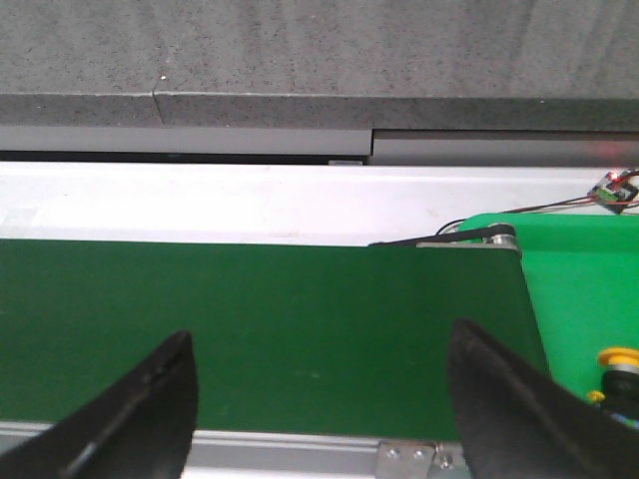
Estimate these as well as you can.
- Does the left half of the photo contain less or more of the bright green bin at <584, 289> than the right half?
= less
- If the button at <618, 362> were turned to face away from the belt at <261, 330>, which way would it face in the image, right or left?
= right
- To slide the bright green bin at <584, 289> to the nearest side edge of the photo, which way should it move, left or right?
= right
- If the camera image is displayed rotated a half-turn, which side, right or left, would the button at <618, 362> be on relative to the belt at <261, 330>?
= left
